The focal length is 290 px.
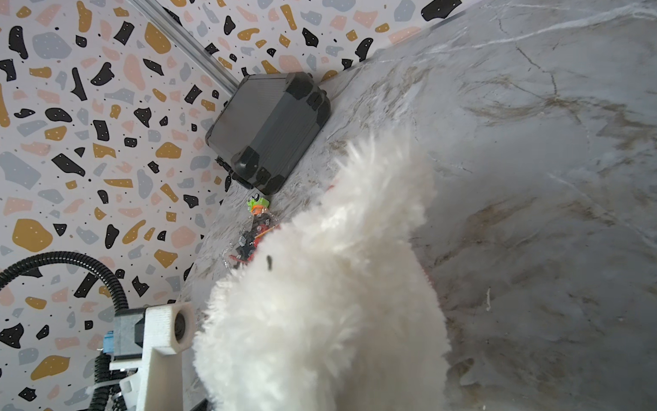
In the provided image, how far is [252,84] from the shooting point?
2.250ft

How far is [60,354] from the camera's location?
52.4cm

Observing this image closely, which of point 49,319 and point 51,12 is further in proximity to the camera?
point 51,12

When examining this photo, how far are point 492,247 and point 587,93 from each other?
15.9cm

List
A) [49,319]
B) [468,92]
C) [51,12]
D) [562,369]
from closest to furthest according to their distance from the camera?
1. [562,369]
2. [468,92]
3. [49,319]
4. [51,12]

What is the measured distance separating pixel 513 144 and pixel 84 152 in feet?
2.517

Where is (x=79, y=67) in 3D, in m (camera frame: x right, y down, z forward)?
(-0.546, -0.281, 0.581)

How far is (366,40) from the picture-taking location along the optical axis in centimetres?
60.5

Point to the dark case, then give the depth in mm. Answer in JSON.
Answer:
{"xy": [265, 130], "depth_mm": 514}

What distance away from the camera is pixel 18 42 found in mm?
514

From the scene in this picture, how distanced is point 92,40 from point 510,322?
86.9 centimetres

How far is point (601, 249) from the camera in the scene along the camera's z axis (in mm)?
237

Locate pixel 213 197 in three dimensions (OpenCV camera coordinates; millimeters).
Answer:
(-326, -19, 775)

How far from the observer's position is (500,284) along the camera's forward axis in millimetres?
262

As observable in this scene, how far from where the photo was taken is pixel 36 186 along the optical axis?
519 mm

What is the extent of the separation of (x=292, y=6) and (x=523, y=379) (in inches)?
25.46

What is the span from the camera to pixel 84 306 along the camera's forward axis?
0.559m

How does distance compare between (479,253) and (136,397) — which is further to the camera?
(479,253)
